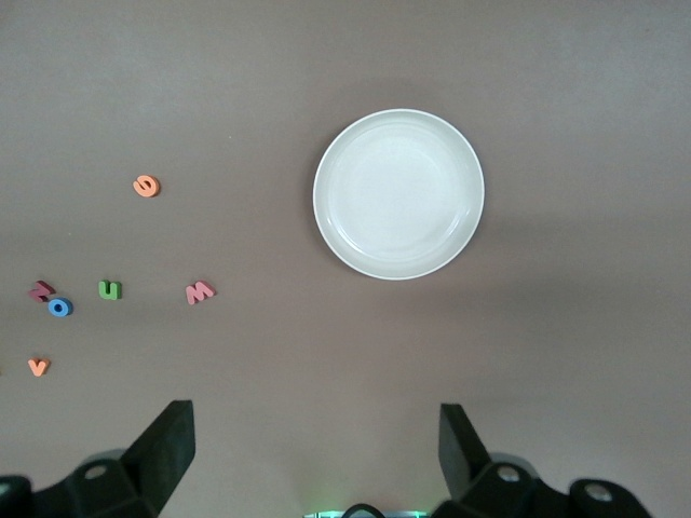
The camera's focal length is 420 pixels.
Could a parallel gripper set to 37 cm close around the plate?
yes
